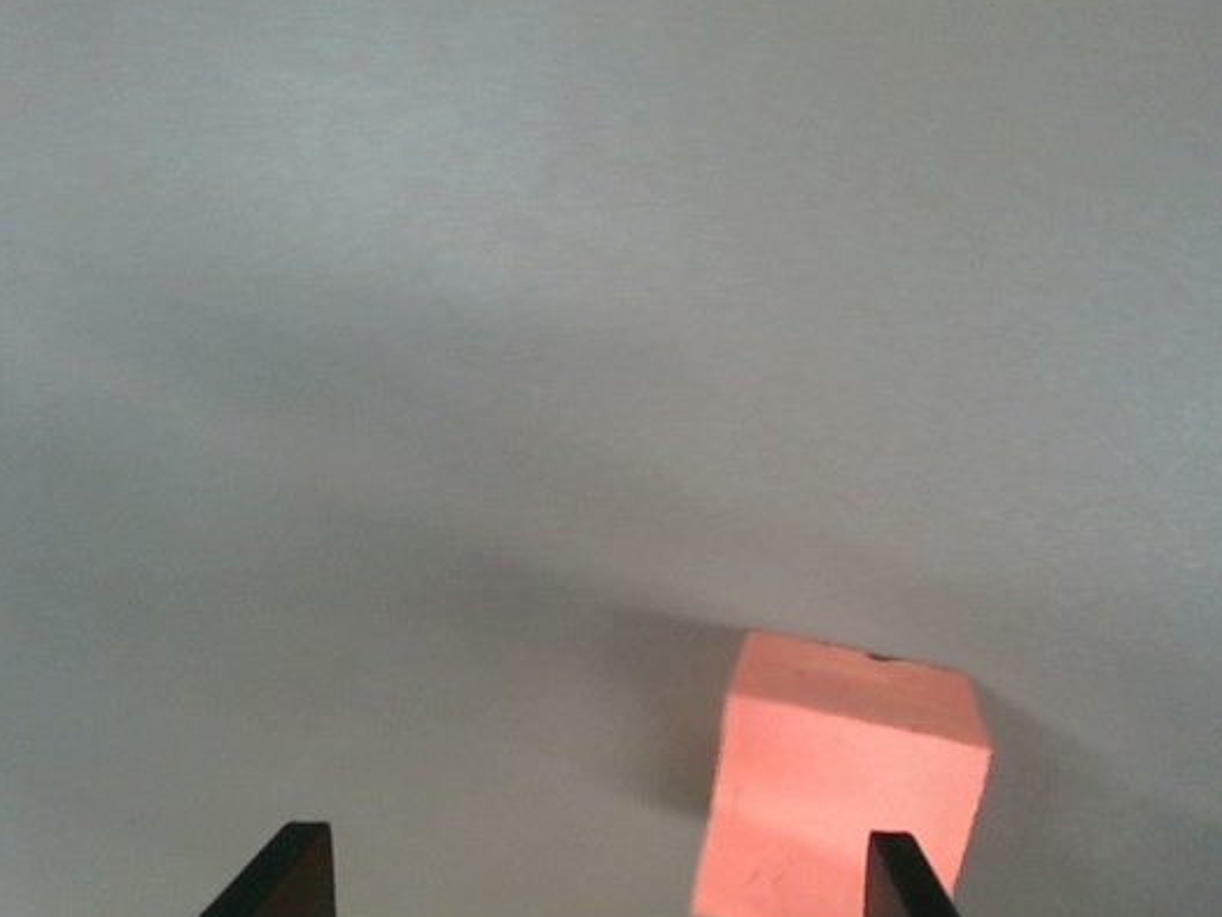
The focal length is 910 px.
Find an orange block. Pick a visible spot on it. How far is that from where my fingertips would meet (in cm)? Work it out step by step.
Where the fingertips would meet: pixel (601, 881), depth ~ 16.4 cm
Orange block: pixel (850, 745), depth ~ 20.8 cm
Forward = object depth - fingertip depth = 20.8 - 16.4 = 4.4 cm
Right of the fingertips ~ 5.5 cm
Down from the fingertips ~ -1.5 cm
Distance = sqrt(forward**2 + right**2 + down**2) = sqrt(4.4**2 + 5.5**2 + (-1.5)**2) = 7.2 cm
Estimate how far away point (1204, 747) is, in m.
0.242
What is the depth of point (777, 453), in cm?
25.7
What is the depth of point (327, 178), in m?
0.276
